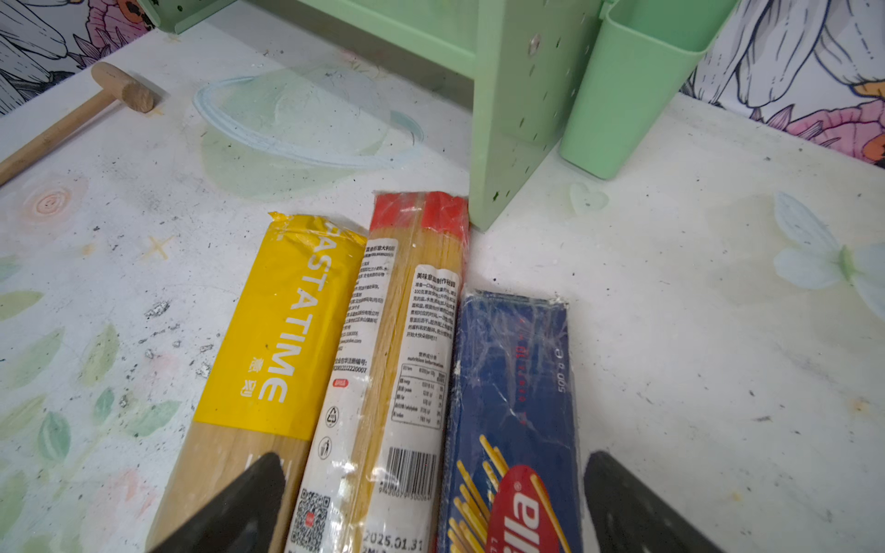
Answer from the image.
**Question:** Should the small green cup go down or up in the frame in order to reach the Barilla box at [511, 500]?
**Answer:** Down.

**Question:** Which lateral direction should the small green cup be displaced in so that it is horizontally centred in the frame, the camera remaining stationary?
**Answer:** Left.

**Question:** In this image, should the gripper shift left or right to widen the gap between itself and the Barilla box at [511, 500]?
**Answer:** Left.

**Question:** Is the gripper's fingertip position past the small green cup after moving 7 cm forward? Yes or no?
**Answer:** No.

